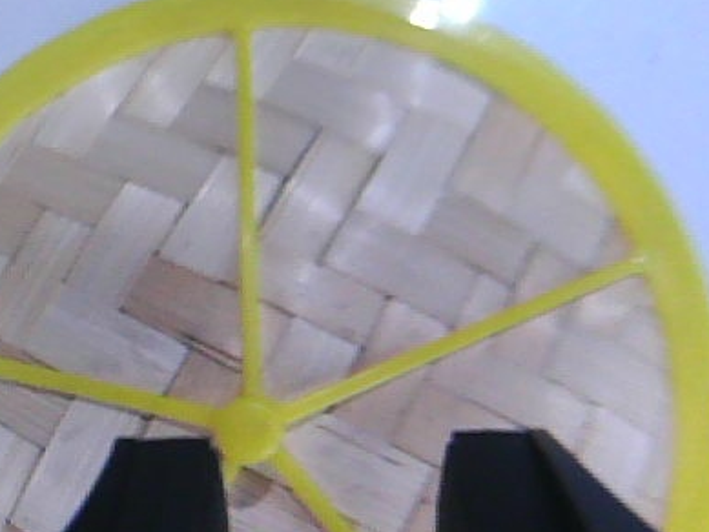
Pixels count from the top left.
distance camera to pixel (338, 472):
20.2 centimetres.
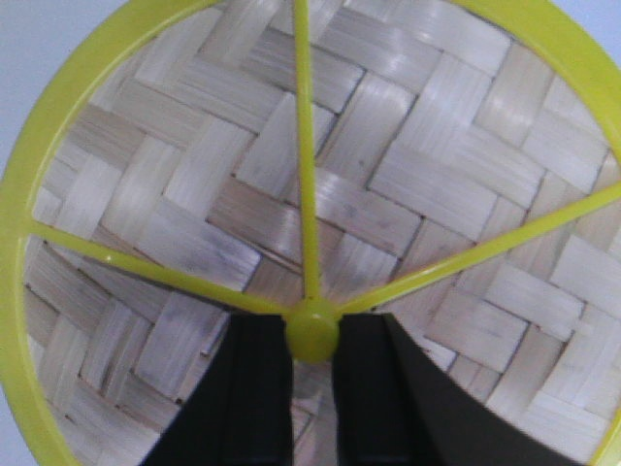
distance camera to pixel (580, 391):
13.1 centimetres.
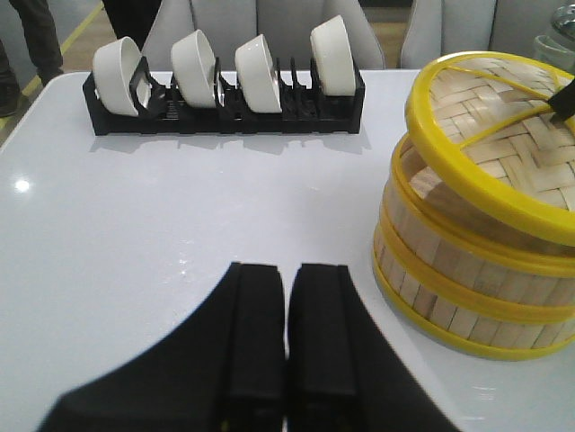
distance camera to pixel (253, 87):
63.0 centimetres.
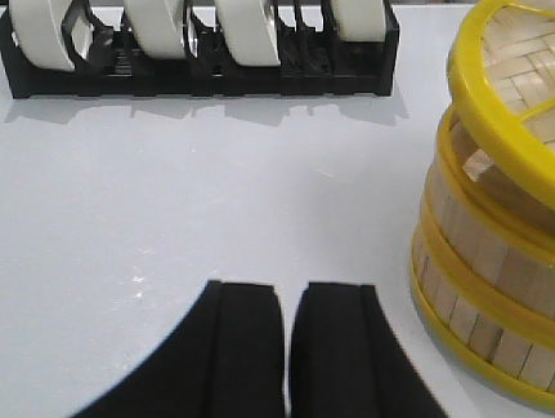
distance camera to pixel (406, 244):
51.6 centimetres.
